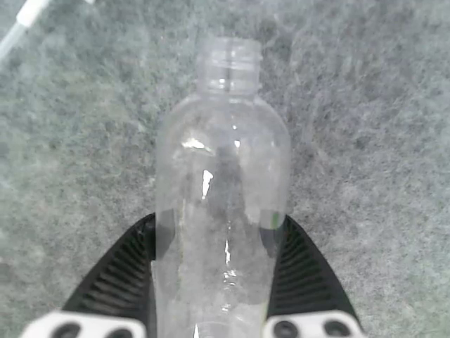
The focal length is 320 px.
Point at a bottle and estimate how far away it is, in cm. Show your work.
Location: (223, 146)
Edge pixels: (156, 186), (288, 190)
Size in the image = √((288 - 156)² + (190 - 186)²) = 132 px
True size ≈ 5.4 cm
Distance from the camera = focal length · true size / size in the image = 320 · 5.4 / 132 = 13.1 cm
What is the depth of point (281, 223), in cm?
12.5
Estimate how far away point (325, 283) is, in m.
0.091
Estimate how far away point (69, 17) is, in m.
0.109
